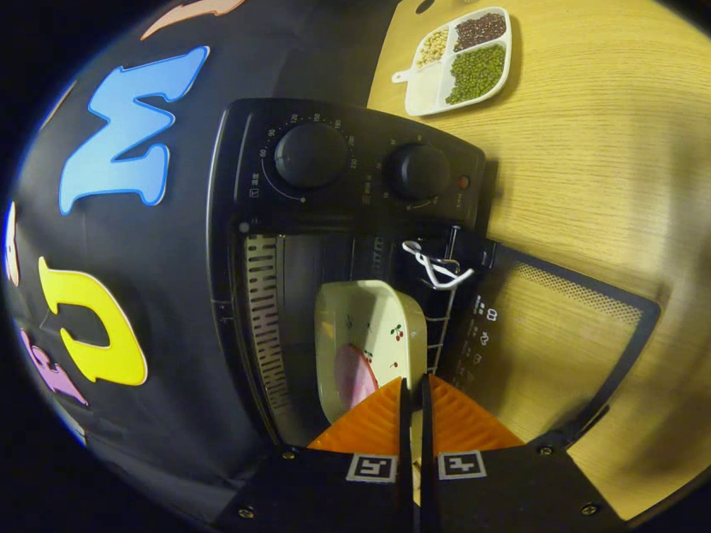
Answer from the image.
Q1. Which one is farther, camera-wise: the point at (179, 237) or the point at (281, 100)?
A1. the point at (179, 237)

Q2. Estimate how far from the lens the point at (236, 424) is. Report lengths in cm.
A2. 51.6 cm

Q3. how far away is the point at (516, 364) from the camera in this shot
Report lengths in cm.
A3. 15.7 cm

